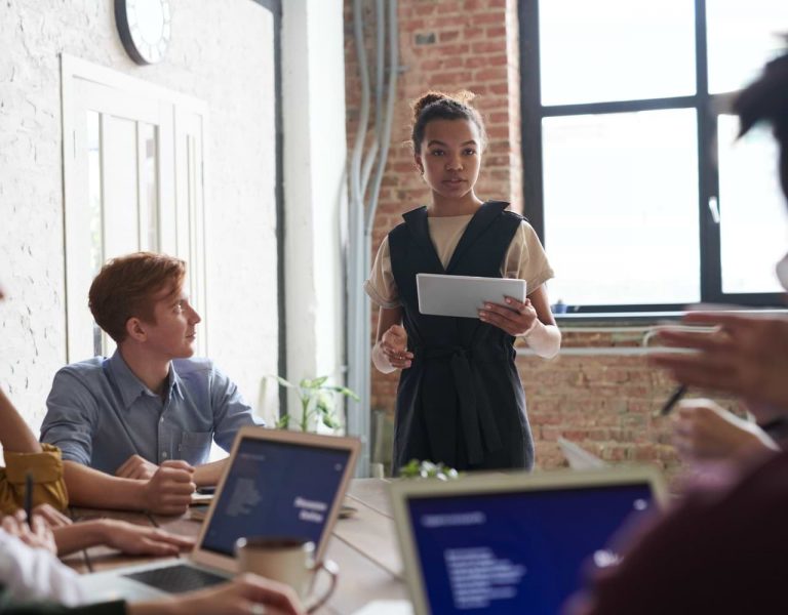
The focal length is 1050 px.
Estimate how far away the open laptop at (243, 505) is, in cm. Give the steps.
Edges: (84, 575), (338, 514)
True size ≈ 36.9 cm
Size in pixels = √((338 - 84)² + (575 - 514)²) = 261 px
Distance from the camera = focal length × true size / size in pixels = 1050 × 36.9 / 261 = 148.4 cm
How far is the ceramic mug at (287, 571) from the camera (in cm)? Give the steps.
Edges: (238, 538), (331, 597)
True size ≈ 13.0 cm
Size in pixels = √((331 - 238)² + (597 - 538)²) = 110 px
Distance from the camera = focal length × true size / size in pixels = 1050 × 13.0 / 110 = 124.1 cm
